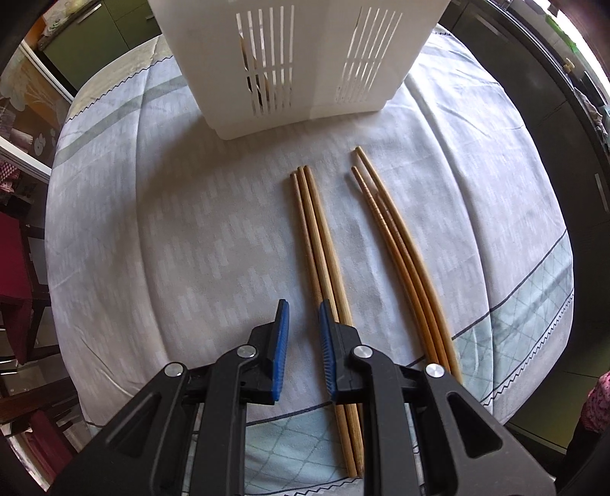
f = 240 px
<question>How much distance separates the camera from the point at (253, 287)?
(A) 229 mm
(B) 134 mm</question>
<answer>B</answer>
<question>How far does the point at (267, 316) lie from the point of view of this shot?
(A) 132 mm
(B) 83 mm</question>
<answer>A</answer>
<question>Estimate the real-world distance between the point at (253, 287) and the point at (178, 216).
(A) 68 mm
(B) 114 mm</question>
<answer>A</answer>
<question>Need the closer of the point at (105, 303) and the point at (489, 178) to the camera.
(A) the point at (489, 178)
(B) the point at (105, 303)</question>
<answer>B</answer>
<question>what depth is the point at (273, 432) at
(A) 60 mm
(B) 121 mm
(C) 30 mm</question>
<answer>B</answer>
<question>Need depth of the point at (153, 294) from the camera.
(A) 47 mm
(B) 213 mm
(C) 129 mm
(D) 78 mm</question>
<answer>C</answer>
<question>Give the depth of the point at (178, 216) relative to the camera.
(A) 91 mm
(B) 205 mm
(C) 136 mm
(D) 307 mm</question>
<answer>C</answer>
